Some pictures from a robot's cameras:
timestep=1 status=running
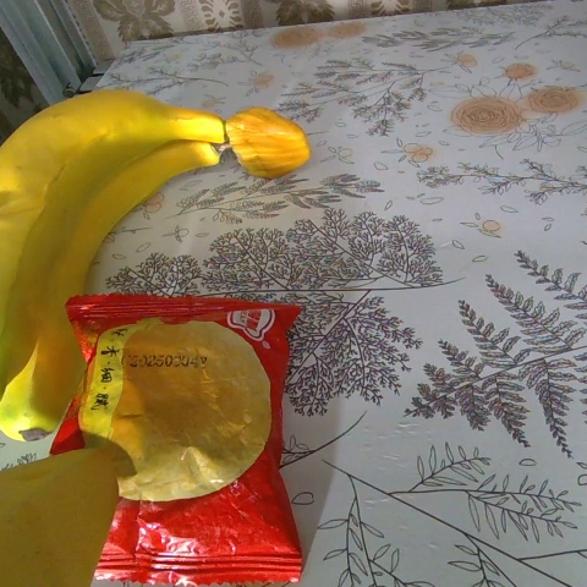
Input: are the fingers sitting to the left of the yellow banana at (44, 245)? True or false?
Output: False
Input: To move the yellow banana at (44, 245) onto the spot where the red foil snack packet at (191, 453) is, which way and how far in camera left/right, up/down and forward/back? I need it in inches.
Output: 2.6 inches right, 2.5 inches down, 1.6 inches back
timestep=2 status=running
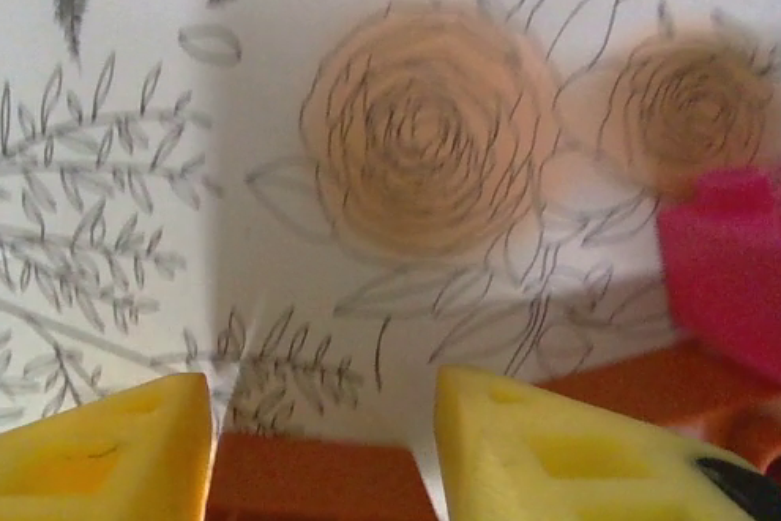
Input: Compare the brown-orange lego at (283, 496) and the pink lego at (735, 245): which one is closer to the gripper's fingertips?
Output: The brown-orange lego
